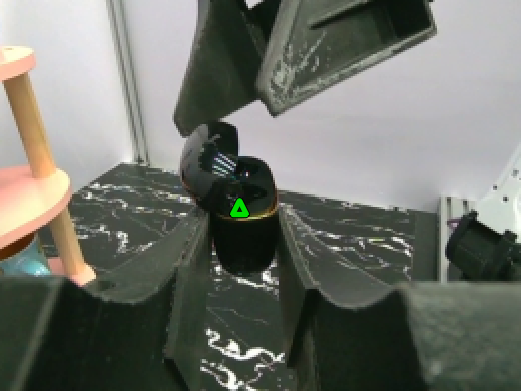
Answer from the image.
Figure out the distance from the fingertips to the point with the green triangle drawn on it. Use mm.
Roughly 23 millimetres.
